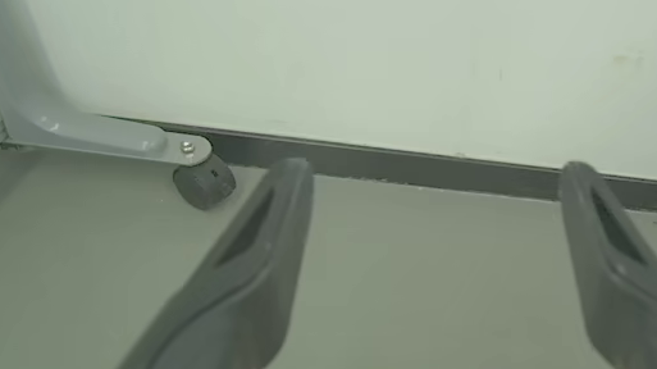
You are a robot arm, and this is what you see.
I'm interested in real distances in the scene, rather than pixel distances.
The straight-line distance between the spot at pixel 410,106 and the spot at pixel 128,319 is 353 mm.
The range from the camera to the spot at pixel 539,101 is 654 mm.
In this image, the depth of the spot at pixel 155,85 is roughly 717 mm.
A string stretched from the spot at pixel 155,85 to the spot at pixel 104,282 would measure 217 mm.
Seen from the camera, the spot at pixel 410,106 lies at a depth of 687 mm.
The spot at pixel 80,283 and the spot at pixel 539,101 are 503 mm apart.
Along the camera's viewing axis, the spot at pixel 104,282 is 650 mm out.
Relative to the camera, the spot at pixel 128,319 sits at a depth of 620 mm.
